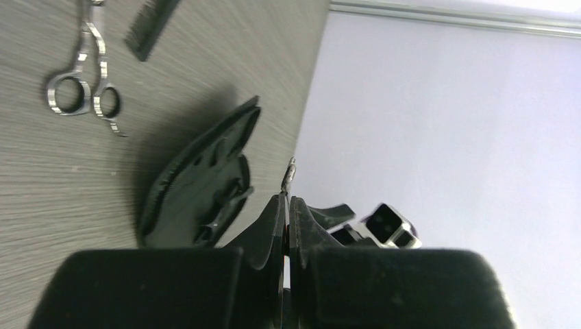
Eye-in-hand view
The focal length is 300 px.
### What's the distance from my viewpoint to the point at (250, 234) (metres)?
Roughly 0.092 metres.

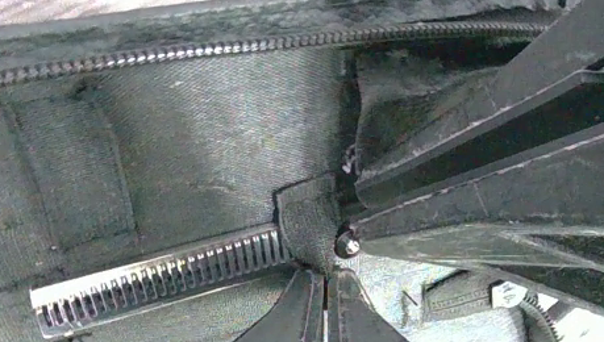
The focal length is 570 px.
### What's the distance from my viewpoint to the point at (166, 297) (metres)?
Roughly 0.139 metres.

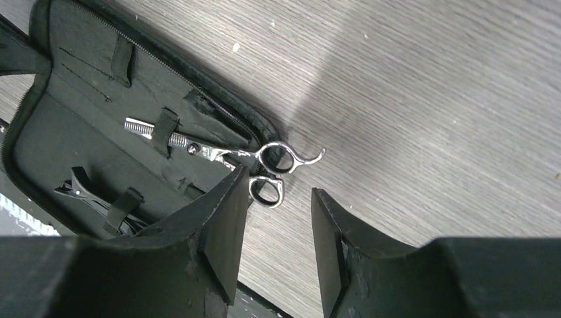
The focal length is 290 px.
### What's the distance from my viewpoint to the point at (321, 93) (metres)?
Roughly 0.183 metres.

